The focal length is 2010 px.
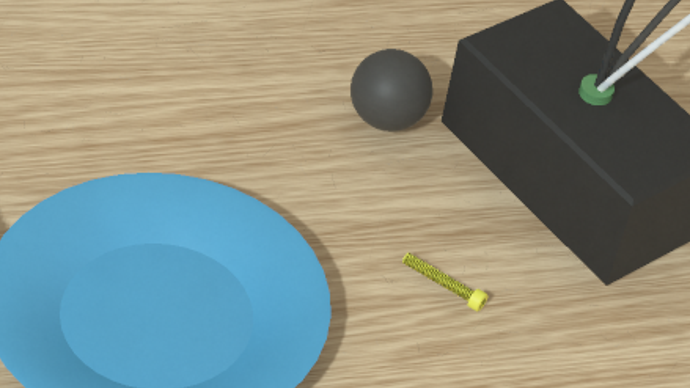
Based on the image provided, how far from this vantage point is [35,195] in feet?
3.035

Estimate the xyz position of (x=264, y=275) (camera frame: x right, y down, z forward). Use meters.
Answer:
(-0.035, 0.036, 0.896)

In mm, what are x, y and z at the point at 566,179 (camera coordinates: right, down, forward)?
(102, -7, 920)

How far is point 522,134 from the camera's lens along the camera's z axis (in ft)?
3.070

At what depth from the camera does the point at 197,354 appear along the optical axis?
86.7 cm

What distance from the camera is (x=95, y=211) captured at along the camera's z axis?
0.906 metres

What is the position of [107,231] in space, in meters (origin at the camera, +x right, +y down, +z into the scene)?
(-0.105, 0.017, 0.904)

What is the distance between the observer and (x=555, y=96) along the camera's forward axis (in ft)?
3.045

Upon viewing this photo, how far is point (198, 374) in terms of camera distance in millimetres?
859

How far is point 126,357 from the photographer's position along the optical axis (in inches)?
33.91

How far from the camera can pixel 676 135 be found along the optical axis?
3.018ft

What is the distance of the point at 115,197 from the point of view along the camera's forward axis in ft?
2.992
